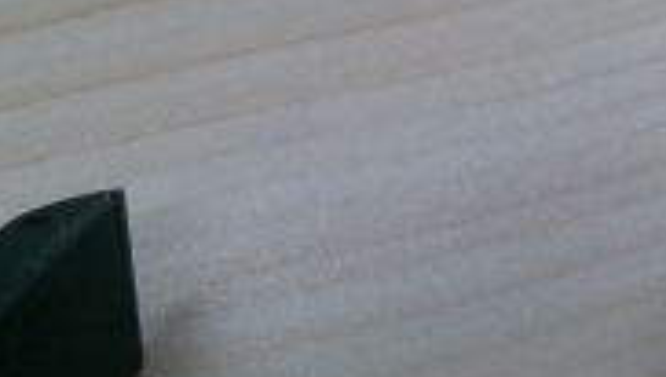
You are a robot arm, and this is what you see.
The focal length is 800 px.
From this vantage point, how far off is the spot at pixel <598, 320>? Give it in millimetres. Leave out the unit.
98

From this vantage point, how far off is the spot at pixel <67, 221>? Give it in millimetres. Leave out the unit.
82

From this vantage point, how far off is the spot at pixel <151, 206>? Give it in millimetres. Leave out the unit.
113

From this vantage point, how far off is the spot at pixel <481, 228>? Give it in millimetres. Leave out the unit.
106

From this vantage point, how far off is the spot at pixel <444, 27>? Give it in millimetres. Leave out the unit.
122

